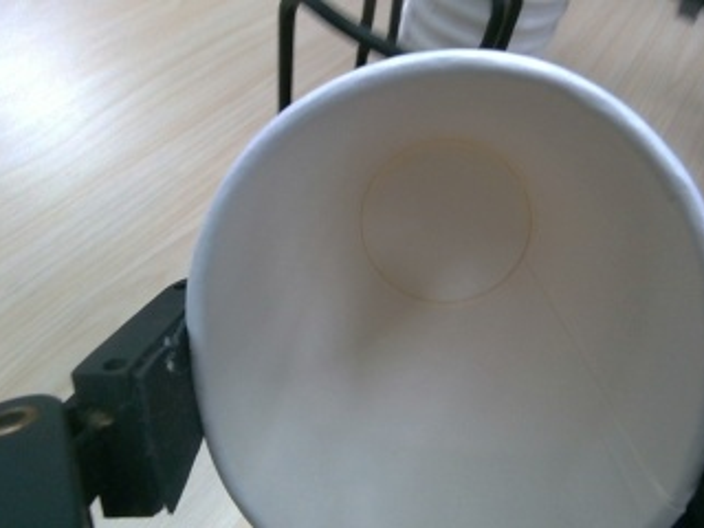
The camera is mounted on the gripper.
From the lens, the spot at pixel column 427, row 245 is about 14 centimetres away.
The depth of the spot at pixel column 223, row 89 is 32 centimetres.
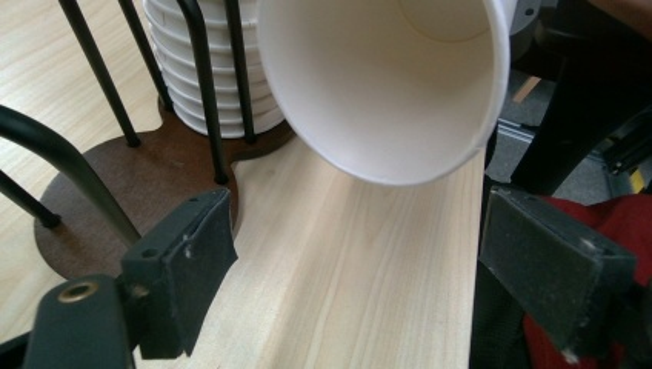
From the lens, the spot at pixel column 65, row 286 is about 6 centimetres away.
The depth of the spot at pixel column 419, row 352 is 18 centimetres.
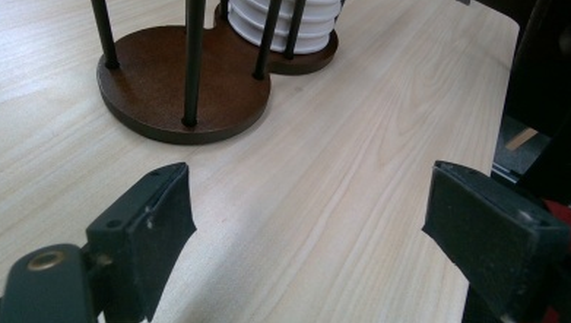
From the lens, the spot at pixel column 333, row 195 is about 19 centimetres away.
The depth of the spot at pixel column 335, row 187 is 19 centimetres.
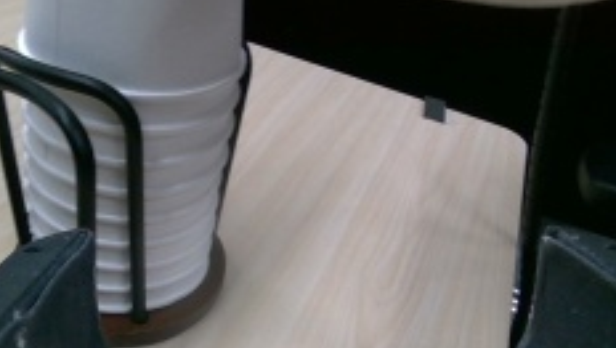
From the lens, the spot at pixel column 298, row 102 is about 51 centimetres away.
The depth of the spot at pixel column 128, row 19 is 19 centimetres.
